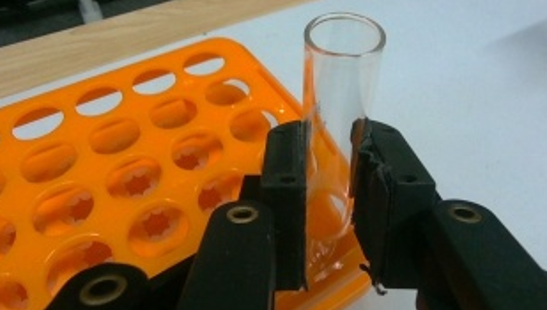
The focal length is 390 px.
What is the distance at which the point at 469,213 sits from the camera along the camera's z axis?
0.070 m

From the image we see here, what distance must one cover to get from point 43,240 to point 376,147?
9.9cm

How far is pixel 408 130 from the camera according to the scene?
203 mm

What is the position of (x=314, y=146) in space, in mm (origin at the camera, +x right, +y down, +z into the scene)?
(9, -2, 81)

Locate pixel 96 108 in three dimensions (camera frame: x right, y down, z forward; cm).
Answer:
(-7.2, -1.9, 16.0)

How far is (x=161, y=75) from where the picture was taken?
0.168 m

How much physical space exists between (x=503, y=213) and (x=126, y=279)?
165mm

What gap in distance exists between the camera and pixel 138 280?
0.062 metres

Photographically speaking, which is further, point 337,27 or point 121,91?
point 121,91

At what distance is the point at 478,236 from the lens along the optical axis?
6.3 centimetres

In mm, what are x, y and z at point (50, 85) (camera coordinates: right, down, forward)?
(-152, -47, 269)

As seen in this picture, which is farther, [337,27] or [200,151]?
[200,151]

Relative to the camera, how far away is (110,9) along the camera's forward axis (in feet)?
4.947

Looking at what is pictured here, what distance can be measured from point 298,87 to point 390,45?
77 millimetres

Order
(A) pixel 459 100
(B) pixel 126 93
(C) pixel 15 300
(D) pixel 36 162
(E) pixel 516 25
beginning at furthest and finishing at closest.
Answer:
1. (E) pixel 516 25
2. (A) pixel 459 100
3. (B) pixel 126 93
4. (D) pixel 36 162
5. (C) pixel 15 300

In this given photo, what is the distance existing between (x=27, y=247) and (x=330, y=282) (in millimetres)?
87

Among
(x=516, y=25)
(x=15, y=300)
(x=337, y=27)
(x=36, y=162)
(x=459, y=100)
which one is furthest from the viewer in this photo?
(x=516, y=25)

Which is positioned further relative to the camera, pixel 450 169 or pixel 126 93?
pixel 450 169

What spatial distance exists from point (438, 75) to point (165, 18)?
0.223m

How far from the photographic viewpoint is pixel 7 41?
140.7cm

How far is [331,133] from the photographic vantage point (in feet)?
0.255

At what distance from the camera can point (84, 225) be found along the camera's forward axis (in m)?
0.119
